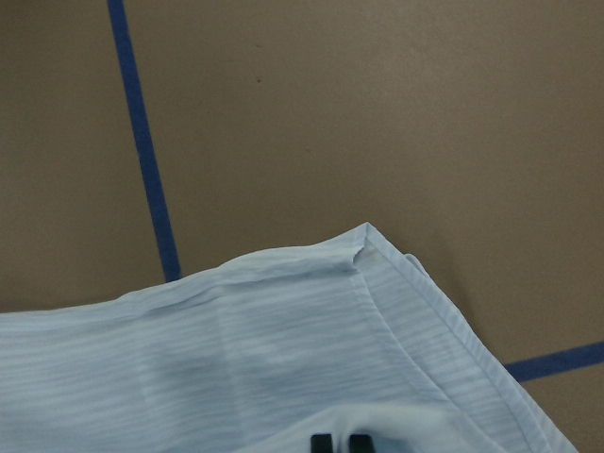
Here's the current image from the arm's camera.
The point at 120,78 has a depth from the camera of twenty-five centimetres.
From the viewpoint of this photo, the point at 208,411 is twenty-two centimetres away.
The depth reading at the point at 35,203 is twenty-five centimetres.
